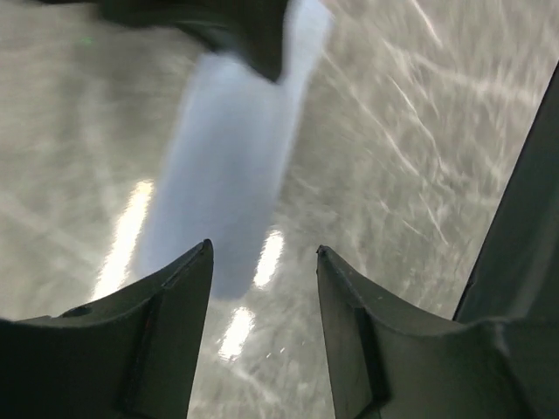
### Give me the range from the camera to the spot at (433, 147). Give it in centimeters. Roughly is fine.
Around 26 cm.

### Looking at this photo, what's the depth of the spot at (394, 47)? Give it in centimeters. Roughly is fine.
Around 25 cm.

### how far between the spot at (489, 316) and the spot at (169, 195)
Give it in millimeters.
Around 275 mm.

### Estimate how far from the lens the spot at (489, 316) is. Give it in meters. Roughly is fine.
Around 0.29 m.

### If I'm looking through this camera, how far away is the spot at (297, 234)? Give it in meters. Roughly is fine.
Around 0.24 m.

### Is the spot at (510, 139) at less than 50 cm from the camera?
Yep.

